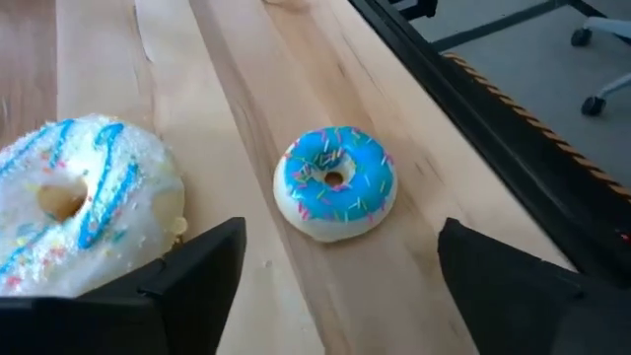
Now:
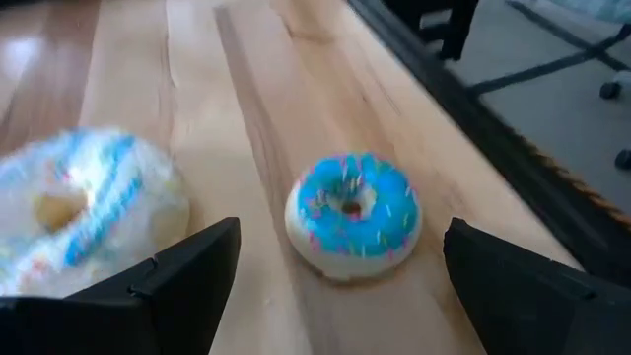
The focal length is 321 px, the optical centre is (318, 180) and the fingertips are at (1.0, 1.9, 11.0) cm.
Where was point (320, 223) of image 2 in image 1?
[307, 194]
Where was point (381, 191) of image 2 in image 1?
[359, 163]
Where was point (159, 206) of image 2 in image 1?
[157, 188]
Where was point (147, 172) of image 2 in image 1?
[141, 157]
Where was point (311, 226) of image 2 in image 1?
[298, 198]
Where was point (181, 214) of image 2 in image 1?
[179, 192]
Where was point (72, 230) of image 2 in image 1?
[79, 216]
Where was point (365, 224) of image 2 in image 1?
[346, 192]
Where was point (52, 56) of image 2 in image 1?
[15, 36]
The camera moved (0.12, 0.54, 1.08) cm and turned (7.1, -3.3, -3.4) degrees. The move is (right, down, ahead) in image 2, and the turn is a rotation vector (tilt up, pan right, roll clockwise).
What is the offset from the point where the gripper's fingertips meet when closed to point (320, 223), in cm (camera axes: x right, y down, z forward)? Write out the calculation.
In image 1: (307, 194)
Lens distortion: small
Without the rotation = (307, 194) rotated by (-7.1, 3.3, 3.4) degrees = (323, 234)
Parallax in y = 234 - 223 = 11 px
Pixels from centre = 234 - 180 = 54 px
Depth = (focal length * move down - pixels from centre * move ahead) / parallax = (321 * 0.54 - 54 * 1.08) / 11 = (173.34 - 58.32) / 11 = 115.02 / 11 = 10.5 cm
Right of the camera = (x - centre x) * depth / focal length = (320 - 318) * 10.5 / 321 = 0.1 cm
Down from the camera = (y - centre y) * depth / focal length = (223 - 180) * 10.5 / 321 = 1.4 cm
Offset = (right, down, depth) - fingertips = (0.1, 1.4, 10.5) - (1.0, 1.9, 11.0) = (-0.9, -0.5, -0.5) cm
Between the fingers? yes
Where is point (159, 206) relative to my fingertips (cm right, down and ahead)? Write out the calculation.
In image 1: (157, 188)
Lens distortion: small
Without the rotation = (157, 188) rotated by (-7.1, 3.3, 3.4) degrees = (177, 218)
Parallax in x = 177 - 159 = 18 px
Pixels from centre = 177 - 318 = -141 px
Depth = (focal length * move right - pixels from centre * move ahead) / parallax = (321 * 0.12 - (-141) * 1.08) / 18 = (38.52 - (-152.28)) / 18 = 190.8 / 18 = 10.6 cm
Right of the camera = (x - centre x) * depth / focal length = (159 - 318) * 10.6 / 321 = -5.3 cm
Down from the camera = (y - centre y) * depth / focal length = (206 - 180) * 10.6 / 321 = 0.9 cm
Offset = (right, down, depth) - fingertips = (-5.3, 0.9, 10.6) - (1.0, 1.9, 11.0) = (-6.3, -1.0, -0.4) cm
Between the fingers? no
